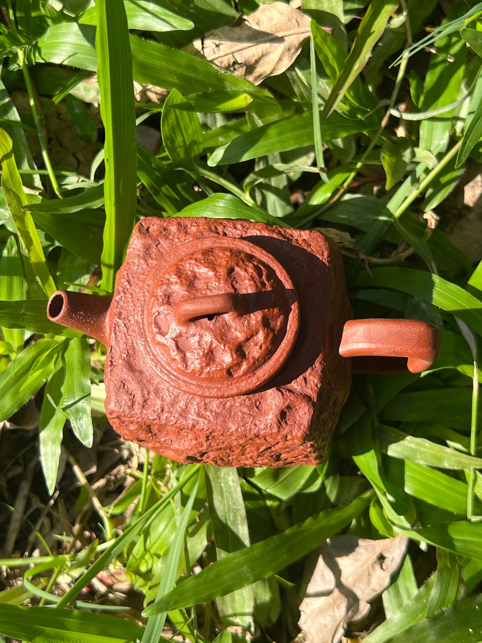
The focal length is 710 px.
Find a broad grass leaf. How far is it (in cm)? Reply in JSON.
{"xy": [143, 63], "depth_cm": 33.2}
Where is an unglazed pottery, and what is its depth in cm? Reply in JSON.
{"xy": [234, 343], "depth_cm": 25.5}
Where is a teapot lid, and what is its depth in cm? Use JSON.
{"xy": [219, 316], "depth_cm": 25.6}
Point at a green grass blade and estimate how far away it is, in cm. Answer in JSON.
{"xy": [259, 559], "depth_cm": 31.5}
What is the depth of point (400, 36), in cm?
33.8
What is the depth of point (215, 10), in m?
0.35
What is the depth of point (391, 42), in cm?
34.0
